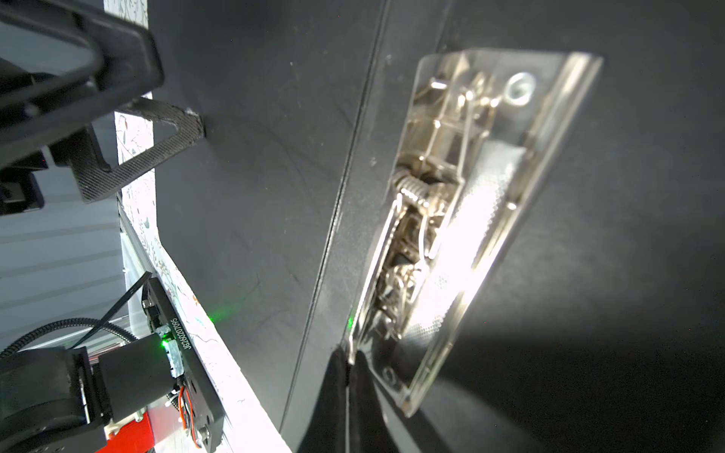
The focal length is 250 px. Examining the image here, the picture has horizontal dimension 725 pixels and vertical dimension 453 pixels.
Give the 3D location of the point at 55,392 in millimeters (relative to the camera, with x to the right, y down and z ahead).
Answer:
(-236, 129, 203)

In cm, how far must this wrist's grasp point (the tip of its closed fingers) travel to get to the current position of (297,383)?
5.6

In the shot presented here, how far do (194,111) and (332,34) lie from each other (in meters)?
0.128

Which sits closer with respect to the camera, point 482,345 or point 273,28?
point 482,345

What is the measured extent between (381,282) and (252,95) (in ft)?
0.317

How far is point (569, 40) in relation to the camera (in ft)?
0.157

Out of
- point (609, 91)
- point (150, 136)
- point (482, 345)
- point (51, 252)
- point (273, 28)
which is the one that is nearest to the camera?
point (609, 91)

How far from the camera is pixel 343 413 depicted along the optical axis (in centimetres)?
6.5

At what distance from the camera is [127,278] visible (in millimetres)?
478

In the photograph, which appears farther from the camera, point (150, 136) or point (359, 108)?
point (150, 136)

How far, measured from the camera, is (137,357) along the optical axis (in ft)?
0.833

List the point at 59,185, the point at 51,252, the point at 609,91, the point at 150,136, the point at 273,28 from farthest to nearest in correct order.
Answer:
the point at 51,252 > the point at 59,185 > the point at 150,136 > the point at 273,28 > the point at 609,91

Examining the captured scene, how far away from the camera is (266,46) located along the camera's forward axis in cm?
10.5

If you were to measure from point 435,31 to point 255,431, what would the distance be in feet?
0.807

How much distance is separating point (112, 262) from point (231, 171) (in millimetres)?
525

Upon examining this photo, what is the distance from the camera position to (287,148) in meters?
0.106

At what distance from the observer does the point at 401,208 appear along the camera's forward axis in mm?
78

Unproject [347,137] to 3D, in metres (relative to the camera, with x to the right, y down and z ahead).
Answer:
(-0.001, -0.026, 0.085)

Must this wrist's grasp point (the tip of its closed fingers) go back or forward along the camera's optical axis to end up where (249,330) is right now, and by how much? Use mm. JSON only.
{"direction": "forward", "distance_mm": 68}

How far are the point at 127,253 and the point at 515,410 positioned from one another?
21.98 inches

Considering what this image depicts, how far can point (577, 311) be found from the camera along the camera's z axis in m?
0.054

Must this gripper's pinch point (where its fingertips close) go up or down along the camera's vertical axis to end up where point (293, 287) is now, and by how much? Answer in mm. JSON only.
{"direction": "up", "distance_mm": 21}

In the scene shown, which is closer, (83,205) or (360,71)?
(360,71)

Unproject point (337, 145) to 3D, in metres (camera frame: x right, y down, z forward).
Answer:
(-0.004, -0.024, 0.088)

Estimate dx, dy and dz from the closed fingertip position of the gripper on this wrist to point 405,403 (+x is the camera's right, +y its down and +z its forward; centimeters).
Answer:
(2.1, 1.0, -0.5)

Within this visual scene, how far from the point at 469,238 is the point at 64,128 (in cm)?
10.9

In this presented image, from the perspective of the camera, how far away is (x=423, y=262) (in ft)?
0.252
